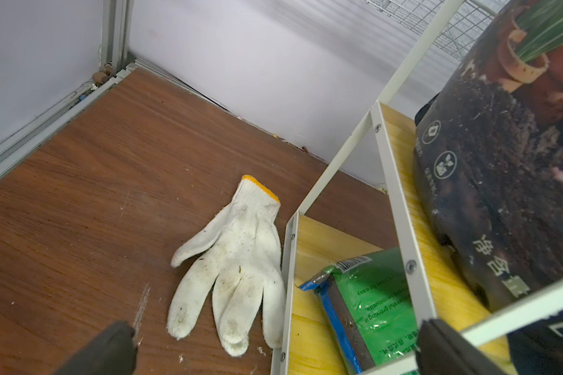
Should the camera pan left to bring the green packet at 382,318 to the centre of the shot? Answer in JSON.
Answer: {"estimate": "no"}
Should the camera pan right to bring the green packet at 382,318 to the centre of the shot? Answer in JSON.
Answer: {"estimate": "yes"}
